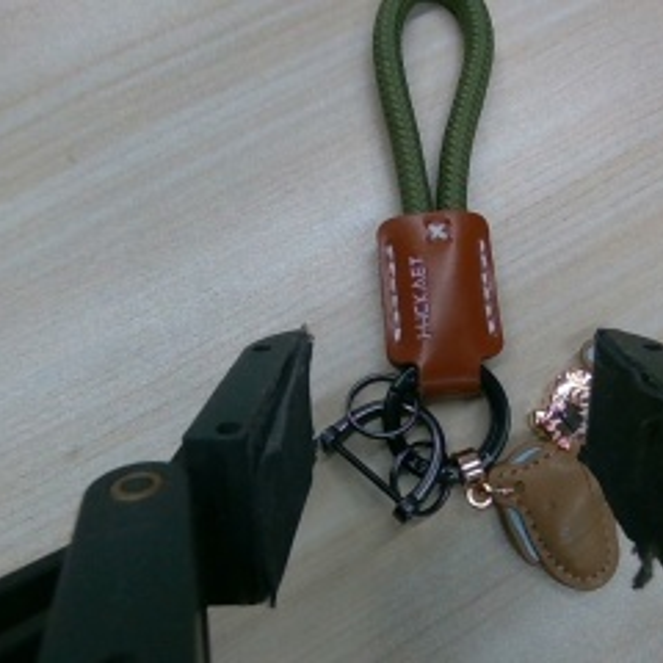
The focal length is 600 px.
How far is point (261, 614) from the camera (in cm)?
12.4
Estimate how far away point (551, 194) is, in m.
0.147
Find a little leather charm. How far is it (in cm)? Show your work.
Location: (548, 493)
Opposite edges: (523, 449), (593, 590)
Size in the image = √((593 - 523)² + (590 - 449)²) = 157 px
Real size ≈ 3.4 cm
Distance = focal length · real size / size in the image = 600 · 3.4 / 157 = 13.0 cm
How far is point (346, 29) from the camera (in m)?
0.148
